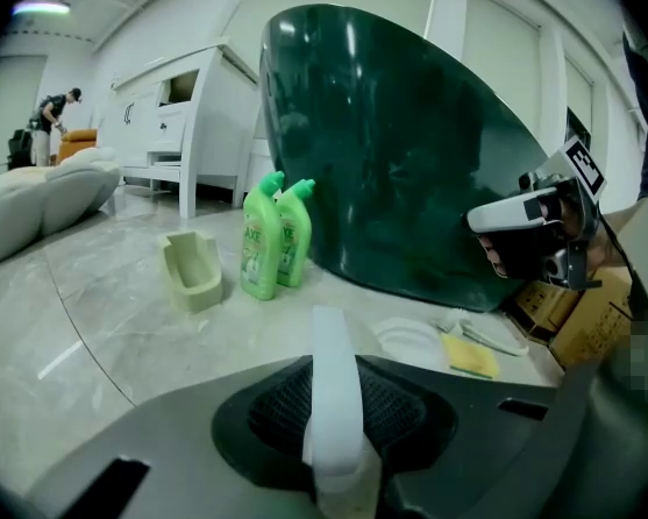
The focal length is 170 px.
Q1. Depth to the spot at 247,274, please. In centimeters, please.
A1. 32.2 cm

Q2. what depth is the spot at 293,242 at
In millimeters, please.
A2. 355 mm

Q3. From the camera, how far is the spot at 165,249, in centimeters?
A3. 21.6 cm

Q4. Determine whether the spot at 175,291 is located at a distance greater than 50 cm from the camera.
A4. nope

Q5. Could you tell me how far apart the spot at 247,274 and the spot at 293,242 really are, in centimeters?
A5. 11.1 cm

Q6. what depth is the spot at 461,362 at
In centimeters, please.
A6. 25.3 cm

